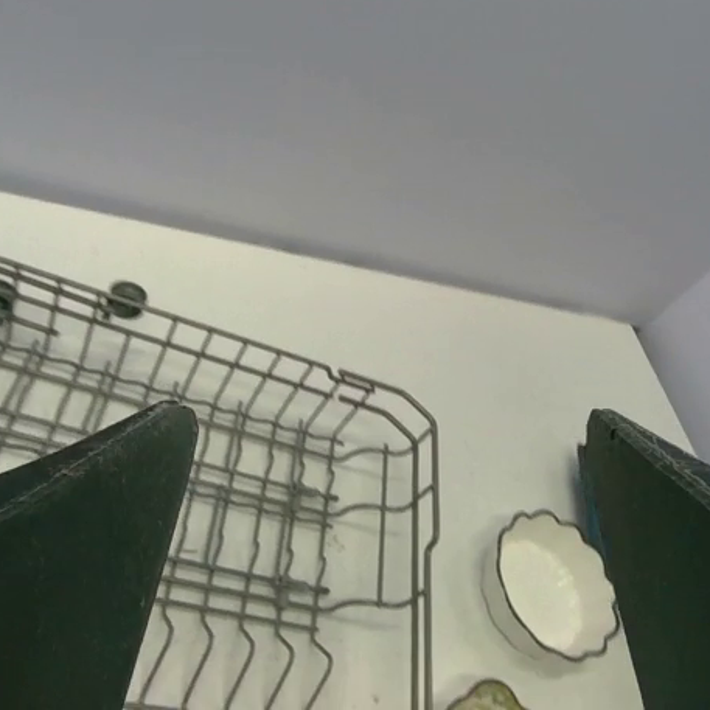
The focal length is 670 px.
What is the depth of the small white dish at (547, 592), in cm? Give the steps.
Real size ≈ 13.8 cm
Edge pixels: (526, 513), (566, 659)
Apparent size = √((566 − 526)² + (659 − 513)²) = 151 px
Distance = focal length × real size ÷ apparent size = 670 × 13.8 ÷ 151 = 61.2 cm
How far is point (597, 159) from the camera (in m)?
0.771
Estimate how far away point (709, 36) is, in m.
0.665
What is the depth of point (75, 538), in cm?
9.9
